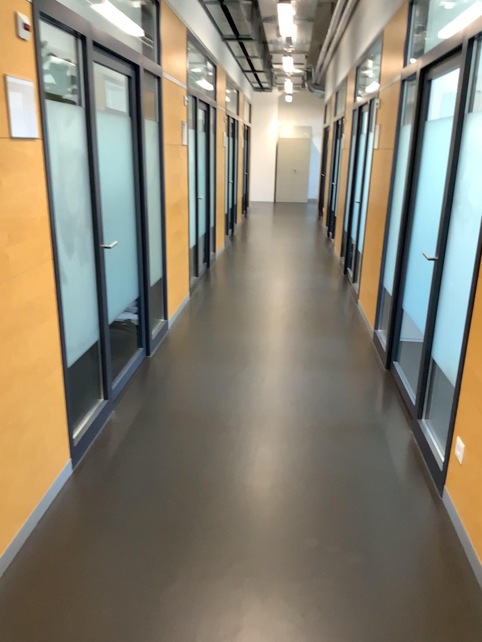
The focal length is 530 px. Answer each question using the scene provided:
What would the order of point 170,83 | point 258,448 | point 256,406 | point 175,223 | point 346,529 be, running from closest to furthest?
point 346,529 < point 258,448 < point 256,406 < point 170,83 < point 175,223

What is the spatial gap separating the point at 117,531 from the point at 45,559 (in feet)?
0.97

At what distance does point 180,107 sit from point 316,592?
425 cm

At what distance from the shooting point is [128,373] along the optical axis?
3740 mm

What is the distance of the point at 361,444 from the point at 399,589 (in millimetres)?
1025

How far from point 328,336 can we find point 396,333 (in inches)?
34.8

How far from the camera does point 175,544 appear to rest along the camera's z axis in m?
2.17

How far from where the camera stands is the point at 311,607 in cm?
189

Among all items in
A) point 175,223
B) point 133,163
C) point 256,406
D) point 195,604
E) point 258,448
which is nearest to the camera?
point 195,604

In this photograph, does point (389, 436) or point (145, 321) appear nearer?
point (389, 436)

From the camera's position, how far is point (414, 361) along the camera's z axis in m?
3.74

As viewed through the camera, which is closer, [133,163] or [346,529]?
[346,529]

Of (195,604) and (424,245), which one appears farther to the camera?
(424,245)

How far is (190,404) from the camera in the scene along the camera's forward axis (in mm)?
3367

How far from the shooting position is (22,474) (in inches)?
83.3

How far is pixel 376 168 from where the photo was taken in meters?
4.41

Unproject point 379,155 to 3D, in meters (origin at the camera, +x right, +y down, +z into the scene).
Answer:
(1.14, -1.30, 4.37)

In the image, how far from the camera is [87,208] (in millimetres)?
2793

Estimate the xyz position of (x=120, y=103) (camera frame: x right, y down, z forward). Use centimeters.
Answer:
(-77, -136, 343)

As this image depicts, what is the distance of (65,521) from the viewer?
229cm

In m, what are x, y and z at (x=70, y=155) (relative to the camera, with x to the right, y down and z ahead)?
(-0.81, -0.75, 2.54)

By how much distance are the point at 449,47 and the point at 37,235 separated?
2153 mm

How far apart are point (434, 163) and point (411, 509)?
68.4 inches
